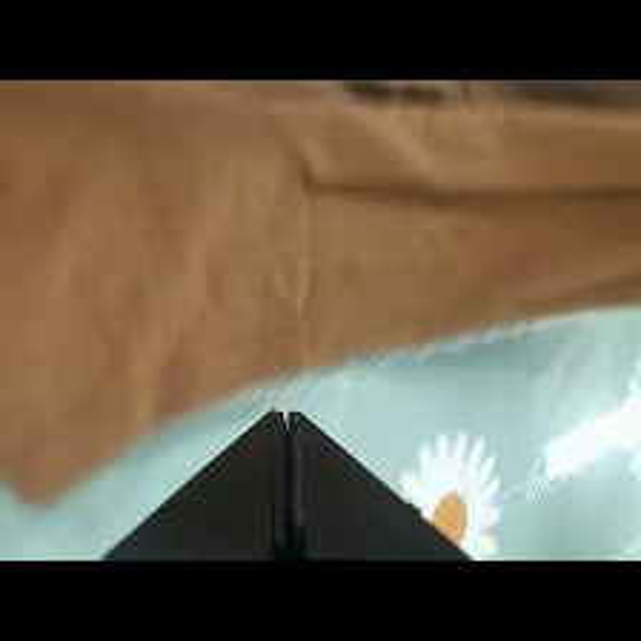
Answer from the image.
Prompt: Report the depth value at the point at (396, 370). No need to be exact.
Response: around 39 cm

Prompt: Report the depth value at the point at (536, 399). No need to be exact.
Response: around 49 cm

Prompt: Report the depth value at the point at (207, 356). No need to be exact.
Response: around 31 cm

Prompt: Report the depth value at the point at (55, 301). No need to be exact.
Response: around 27 cm

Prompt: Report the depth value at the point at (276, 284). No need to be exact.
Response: around 33 cm

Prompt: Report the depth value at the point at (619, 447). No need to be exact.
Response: around 58 cm

